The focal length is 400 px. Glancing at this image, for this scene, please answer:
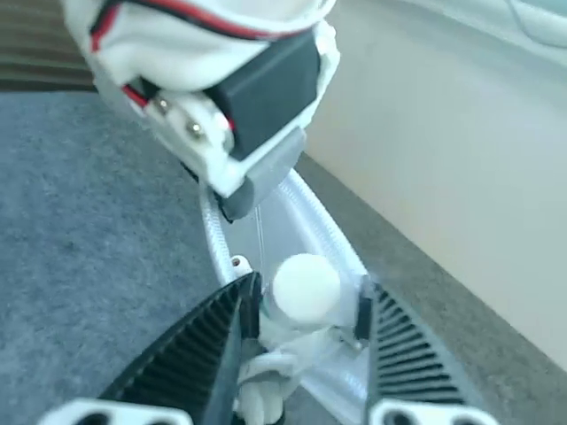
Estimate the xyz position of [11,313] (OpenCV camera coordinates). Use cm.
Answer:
(-18.2, 6.5, 25.8)

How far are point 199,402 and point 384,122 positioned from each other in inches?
19.26

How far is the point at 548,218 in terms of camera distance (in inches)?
16.17

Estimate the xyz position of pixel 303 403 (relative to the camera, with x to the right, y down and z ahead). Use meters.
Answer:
(0.007, 0.137, 0.288)

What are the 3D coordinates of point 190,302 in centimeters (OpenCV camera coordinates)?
(-8.0, 6.9, 30.8)

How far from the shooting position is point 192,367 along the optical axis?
9.0 centimetres

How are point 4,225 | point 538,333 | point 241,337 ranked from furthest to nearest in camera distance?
point 538,333 → point 4,225 → point 241,337

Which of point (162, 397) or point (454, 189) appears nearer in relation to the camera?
point (162, 397)

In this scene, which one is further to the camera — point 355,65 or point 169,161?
point 355,65

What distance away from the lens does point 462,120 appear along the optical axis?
17.73 inches

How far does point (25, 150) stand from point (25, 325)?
199mm

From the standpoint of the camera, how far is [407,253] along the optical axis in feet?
1.641

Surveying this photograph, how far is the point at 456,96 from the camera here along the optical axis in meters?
0.448

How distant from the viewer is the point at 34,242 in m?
0.304

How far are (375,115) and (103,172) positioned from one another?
338 millimetres

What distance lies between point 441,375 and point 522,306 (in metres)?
0.432

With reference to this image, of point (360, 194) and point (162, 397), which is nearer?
point (162, 397)

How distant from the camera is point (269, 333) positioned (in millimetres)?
123

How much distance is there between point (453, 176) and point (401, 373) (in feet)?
1.404

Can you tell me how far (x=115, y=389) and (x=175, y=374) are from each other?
0.040 feet

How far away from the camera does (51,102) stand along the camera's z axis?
17.95 inches

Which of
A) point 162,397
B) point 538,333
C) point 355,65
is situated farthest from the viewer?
point 355,65

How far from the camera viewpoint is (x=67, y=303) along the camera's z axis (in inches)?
10.83
